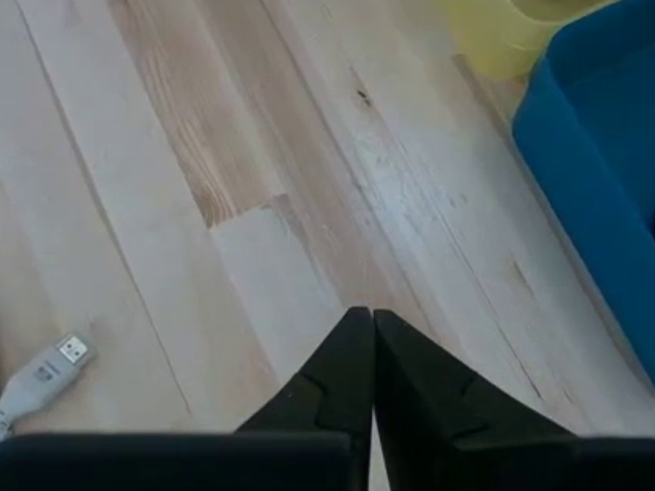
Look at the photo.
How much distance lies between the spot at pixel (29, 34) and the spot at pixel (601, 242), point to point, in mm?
Around 311 millimetres.
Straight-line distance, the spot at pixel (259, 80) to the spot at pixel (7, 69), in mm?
Around 137 millimetres.
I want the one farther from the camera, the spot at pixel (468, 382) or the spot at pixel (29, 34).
The spot at pixel (29, 34).
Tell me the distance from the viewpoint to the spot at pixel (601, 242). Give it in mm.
Around 229 millimetres.
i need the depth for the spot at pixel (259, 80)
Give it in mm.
Around 275 millimetres.
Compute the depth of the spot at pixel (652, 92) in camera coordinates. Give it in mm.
Around 272 millimetres.
